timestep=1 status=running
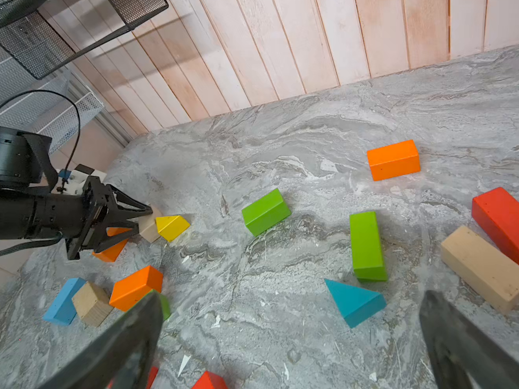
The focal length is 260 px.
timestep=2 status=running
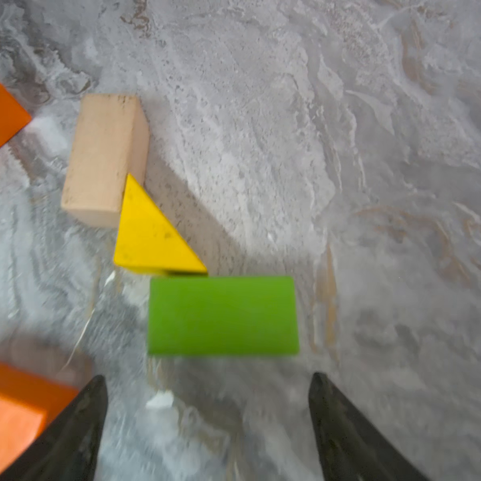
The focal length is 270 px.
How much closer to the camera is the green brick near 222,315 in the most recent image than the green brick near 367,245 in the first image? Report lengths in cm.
16.1 centimetres
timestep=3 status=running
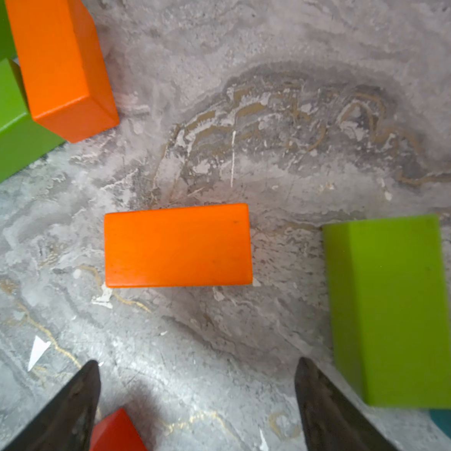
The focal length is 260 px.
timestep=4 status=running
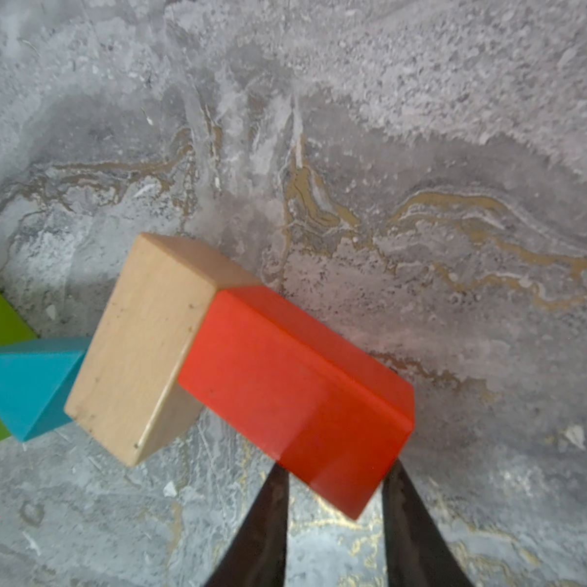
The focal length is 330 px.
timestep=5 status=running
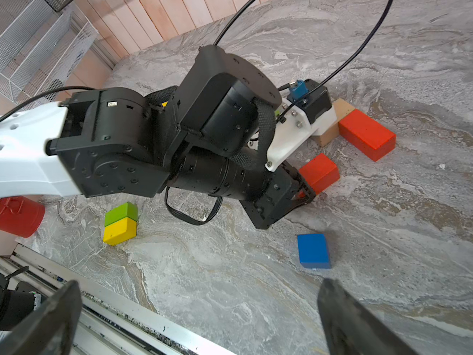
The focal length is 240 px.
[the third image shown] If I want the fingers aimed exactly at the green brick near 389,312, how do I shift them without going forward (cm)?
right by 6.5 centimetres, up by 2.4 centimetres
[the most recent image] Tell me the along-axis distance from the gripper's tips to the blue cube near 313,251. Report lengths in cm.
roughly 14.1 centimetres
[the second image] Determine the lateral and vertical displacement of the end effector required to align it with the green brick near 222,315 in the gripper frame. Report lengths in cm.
right by 0.4 centimetres, up by 1.3 centimetres
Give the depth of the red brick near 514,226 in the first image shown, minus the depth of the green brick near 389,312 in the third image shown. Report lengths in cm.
13.8 centimetres
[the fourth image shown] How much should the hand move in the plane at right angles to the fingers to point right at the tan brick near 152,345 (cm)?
left by 5.3 centimetres, up by 3.3 centimetres
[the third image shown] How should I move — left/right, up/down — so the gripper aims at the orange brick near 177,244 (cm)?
left by 1.0 centimetres, up by 3.6 centimetres
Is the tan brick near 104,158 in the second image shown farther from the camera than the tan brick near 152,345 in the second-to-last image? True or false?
true
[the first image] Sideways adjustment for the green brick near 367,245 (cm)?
right by 7.5 centimetres
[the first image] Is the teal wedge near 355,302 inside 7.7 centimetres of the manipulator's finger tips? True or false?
false
